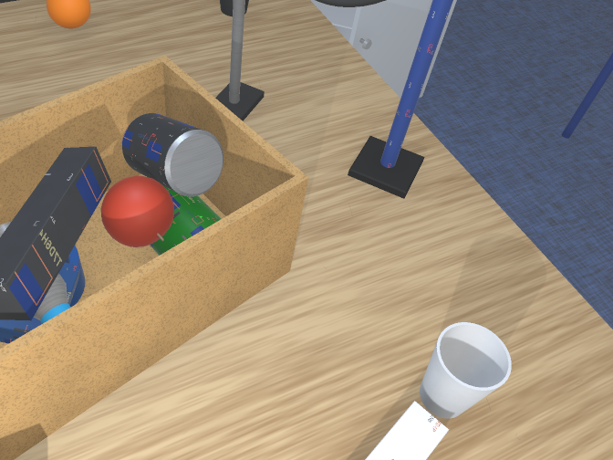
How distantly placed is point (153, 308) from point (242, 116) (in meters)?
0.425

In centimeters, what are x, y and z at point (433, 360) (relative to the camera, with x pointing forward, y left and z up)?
(60.6, -12.8, -13.1)

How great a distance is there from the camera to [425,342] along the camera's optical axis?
71.2 cm

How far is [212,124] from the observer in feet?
2.276

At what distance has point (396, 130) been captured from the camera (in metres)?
0.819

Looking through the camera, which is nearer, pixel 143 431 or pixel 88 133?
pixel 143 431

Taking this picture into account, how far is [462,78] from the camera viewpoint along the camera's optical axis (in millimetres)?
2128

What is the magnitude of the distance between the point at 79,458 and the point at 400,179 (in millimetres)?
549

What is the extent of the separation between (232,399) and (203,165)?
9.99 inches

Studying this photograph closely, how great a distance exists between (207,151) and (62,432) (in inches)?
12.83

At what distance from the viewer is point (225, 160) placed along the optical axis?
71.3 centimetres

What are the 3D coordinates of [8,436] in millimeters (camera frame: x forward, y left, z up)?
(526, 274, -190)

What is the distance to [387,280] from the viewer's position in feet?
2.498

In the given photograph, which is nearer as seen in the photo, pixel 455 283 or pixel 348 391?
pixel 348 391

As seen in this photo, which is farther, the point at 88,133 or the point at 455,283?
the point at 455,283

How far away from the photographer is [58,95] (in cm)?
89.9

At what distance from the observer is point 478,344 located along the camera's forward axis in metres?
0.632
